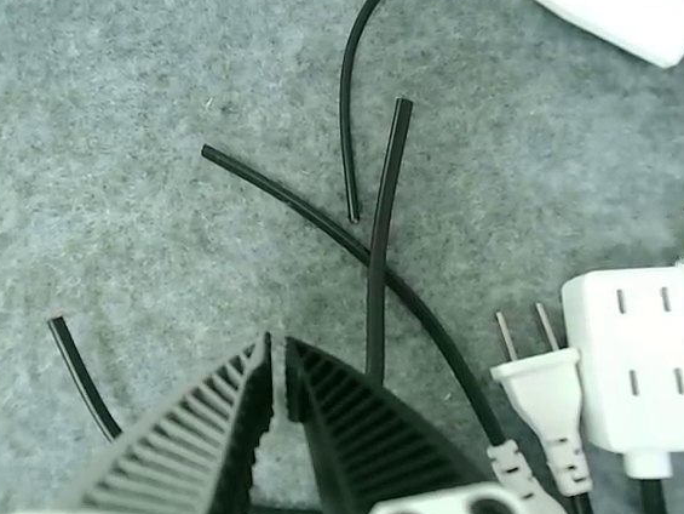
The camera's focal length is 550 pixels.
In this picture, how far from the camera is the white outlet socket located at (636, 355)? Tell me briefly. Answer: Roughly 14.2 cm from the viewpoint.
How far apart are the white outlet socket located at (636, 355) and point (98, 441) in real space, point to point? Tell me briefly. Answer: ~14.6 cm
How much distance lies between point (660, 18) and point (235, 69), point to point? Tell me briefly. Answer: Roughly 12.2 cm.
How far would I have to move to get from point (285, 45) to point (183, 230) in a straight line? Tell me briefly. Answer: Straight line: 6.6 cm.
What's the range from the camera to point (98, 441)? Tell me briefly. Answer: That's 15.4 cm.
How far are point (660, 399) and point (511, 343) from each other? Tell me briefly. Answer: Straight line: 3.7 cm.
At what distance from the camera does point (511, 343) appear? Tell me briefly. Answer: It's roughly 15.6 cm from the lens.
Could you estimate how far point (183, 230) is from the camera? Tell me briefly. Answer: Roughly 16.2 cm.
